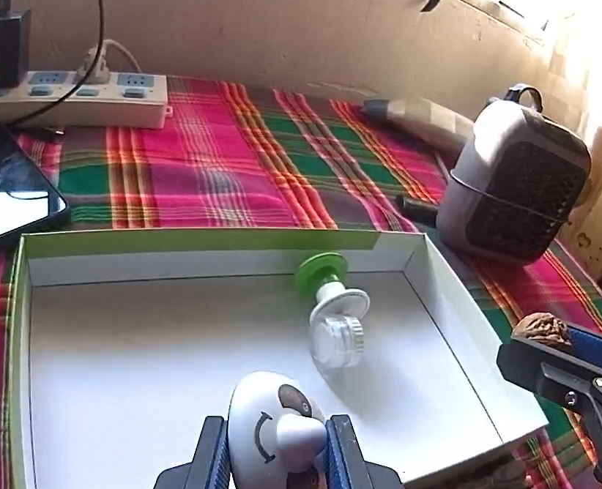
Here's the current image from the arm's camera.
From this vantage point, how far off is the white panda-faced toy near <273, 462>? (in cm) 10.1 cm
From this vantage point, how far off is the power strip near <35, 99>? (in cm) 31.3 cm
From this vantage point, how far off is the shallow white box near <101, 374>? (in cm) 18.0 cm
